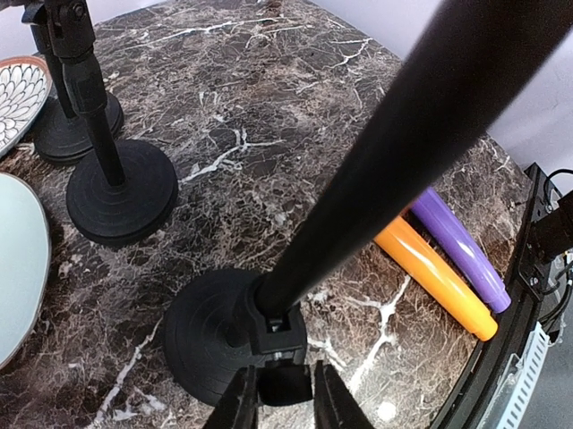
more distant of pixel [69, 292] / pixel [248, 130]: Pixel [248, 130].
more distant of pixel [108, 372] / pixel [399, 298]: Pixel [399, 298].
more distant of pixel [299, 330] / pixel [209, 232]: Pixel [209, 232].
